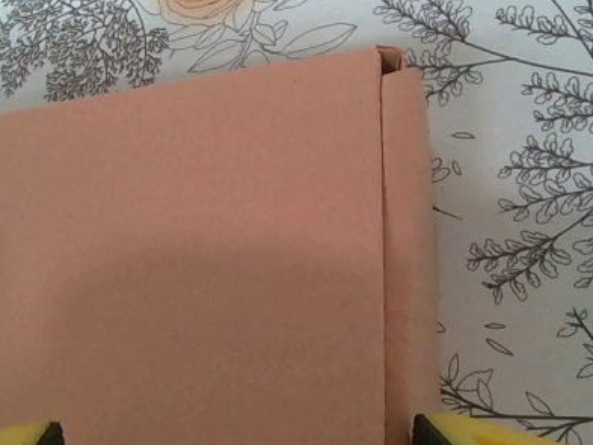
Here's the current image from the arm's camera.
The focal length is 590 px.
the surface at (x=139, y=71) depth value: 18.1 cm
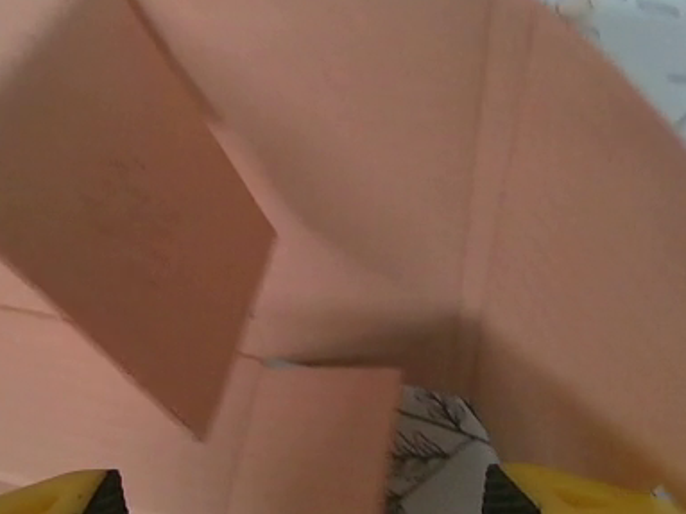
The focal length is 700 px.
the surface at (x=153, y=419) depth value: 15.8 cm
